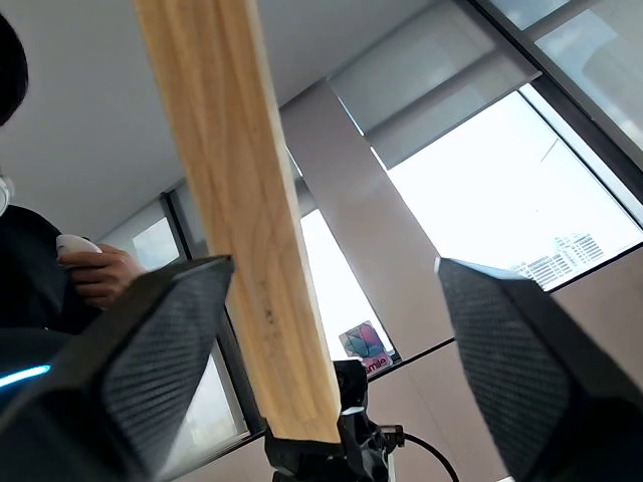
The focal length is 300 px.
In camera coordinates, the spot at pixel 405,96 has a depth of 195 cm.
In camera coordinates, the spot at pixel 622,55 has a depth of 166 cm.
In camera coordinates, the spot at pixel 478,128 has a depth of 186 cm.
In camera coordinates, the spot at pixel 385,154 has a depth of 193 cm.
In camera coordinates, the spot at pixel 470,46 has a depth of 189 cm.
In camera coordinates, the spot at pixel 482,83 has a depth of 184 cm.
